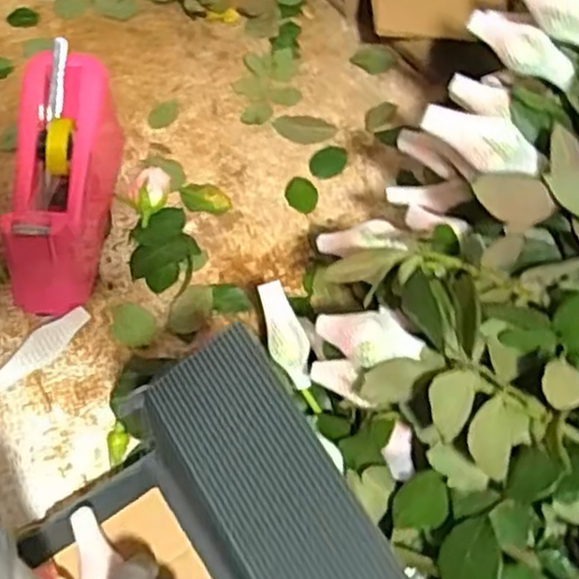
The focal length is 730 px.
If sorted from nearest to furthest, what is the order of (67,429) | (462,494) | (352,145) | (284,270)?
(462,494), (67,429), (284,270), (352,145)

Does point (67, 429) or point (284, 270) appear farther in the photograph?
point (284, 270)

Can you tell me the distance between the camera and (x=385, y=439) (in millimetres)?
522

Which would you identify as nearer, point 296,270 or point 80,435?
point 80,435

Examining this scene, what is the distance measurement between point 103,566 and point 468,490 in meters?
0.241

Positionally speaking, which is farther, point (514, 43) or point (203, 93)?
point (203, 93)

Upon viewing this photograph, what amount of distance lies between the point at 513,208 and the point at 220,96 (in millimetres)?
374

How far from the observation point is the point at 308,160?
70.3 cm

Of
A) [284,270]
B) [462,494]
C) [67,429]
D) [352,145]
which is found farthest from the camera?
[352,145]

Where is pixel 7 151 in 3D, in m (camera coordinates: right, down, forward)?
(-0.265, -0.128, 0.665)

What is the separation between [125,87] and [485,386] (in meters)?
0.460

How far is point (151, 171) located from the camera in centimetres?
64.4

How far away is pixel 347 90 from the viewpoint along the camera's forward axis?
75.0 cm

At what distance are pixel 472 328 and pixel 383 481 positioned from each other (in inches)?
4.81

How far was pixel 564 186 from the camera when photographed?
1.514 ft

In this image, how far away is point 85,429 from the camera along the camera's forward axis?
0.573 m

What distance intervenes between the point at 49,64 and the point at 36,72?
14 millimetres

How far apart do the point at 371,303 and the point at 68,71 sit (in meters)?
0.319

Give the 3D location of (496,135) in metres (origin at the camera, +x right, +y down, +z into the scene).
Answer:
(0.132, -0.099, 0.468)

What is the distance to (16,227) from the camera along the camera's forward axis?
1.725 feet

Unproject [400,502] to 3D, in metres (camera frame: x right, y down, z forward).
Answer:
(0.070, 0.134, 0.488)

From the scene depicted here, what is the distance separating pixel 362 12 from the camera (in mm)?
768

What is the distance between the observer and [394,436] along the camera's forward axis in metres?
0.530
